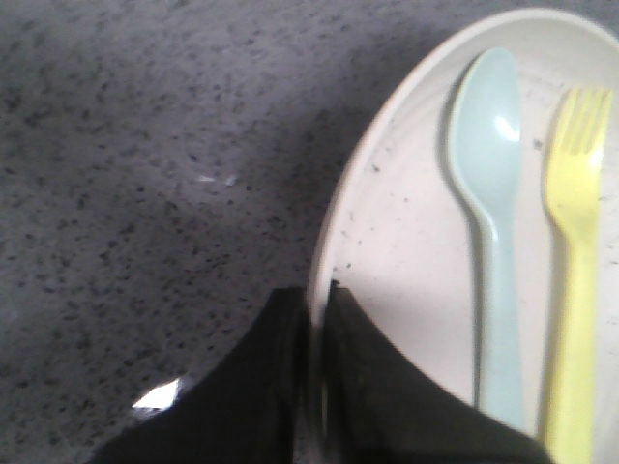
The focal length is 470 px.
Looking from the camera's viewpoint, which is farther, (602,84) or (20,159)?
(602,84)

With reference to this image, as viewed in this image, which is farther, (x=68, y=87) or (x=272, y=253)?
(x=272, y=253)

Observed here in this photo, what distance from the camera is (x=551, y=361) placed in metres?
0.191

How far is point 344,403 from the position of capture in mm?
76

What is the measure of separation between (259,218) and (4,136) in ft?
0.249

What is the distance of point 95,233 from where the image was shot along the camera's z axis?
0.451 ft

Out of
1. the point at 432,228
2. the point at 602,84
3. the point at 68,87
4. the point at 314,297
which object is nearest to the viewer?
the point at 314,297

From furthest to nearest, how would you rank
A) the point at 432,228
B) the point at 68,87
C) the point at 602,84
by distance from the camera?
the point at 602,84, the point at 432,228, the point at 68,87

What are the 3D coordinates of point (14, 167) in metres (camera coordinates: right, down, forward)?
(-0.080, -0.012, 0.129)

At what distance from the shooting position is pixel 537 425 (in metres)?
0.188

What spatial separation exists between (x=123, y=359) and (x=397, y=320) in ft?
0.273

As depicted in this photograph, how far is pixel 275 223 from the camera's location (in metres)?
0.163

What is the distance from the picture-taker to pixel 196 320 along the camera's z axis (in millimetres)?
149

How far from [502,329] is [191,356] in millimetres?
109

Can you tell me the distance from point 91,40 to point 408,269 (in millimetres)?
118

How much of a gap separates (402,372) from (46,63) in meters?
0.125

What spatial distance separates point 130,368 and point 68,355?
1.7 centimetres

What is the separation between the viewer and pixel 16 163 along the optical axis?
12.9 cm

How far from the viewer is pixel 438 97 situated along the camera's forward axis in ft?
0.508

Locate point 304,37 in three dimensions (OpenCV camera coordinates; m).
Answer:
(-0.002, -0.063, 0.173)

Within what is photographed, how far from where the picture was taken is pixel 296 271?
16.5cm

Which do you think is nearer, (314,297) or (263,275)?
(314,297)

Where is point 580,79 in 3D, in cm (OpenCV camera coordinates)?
(10.1, -4.9, 17.8)
